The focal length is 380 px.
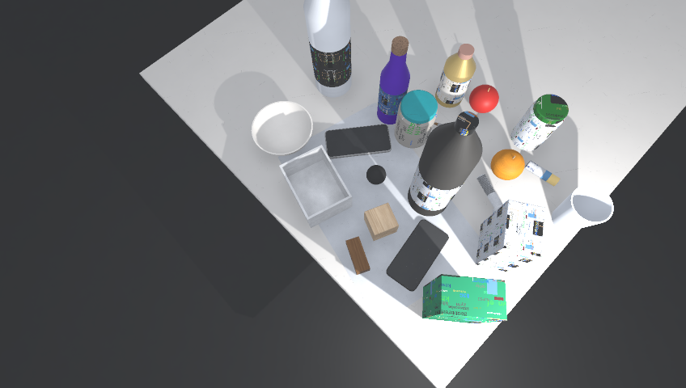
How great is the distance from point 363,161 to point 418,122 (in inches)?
6.23

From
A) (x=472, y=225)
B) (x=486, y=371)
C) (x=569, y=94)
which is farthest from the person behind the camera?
(x=486, y=371)

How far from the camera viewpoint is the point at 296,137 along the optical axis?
871 mm

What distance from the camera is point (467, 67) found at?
2.537ft

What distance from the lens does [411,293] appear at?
74.5cm

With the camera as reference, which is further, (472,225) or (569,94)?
(569,94)

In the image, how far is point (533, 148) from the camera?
82.6 cm

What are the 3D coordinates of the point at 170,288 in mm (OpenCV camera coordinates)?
(-652, 356, 1423)

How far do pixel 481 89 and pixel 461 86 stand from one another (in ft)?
0.192

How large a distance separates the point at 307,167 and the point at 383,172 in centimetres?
17.2

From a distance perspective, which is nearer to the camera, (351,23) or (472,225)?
(472,225)

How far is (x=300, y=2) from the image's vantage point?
101.9 cm

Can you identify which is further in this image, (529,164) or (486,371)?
(486,371)

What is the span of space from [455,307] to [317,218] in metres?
0.320

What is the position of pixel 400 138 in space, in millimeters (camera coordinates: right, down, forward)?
(128, -122, 832)

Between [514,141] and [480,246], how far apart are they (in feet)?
0.865

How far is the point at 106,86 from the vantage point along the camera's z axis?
175.9 cm

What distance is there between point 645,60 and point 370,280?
0.861 meters

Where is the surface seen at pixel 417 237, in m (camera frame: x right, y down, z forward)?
(0.154, 0.089, 0.775)

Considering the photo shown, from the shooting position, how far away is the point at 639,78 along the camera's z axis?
2.951ft

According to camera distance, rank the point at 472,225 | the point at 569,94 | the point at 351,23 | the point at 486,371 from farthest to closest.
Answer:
the point at 486,371
the point at 351,23
the point at 569,94
the point at 472,225

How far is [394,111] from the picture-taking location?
82.6cm

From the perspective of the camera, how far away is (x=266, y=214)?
1.512 m
